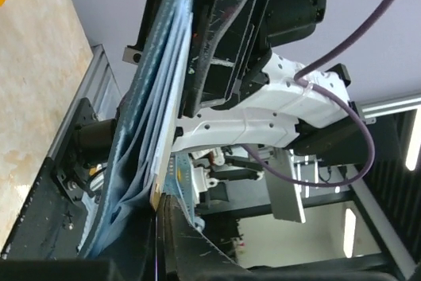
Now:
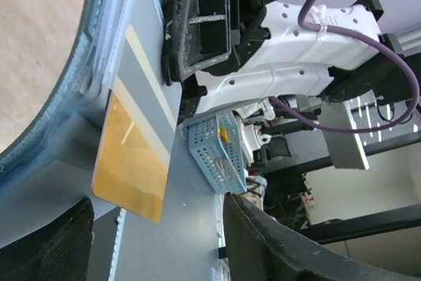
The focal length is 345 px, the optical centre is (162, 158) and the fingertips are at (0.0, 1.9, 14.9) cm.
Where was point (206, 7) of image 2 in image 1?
[221, 52]
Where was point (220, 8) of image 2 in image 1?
[232, 56]
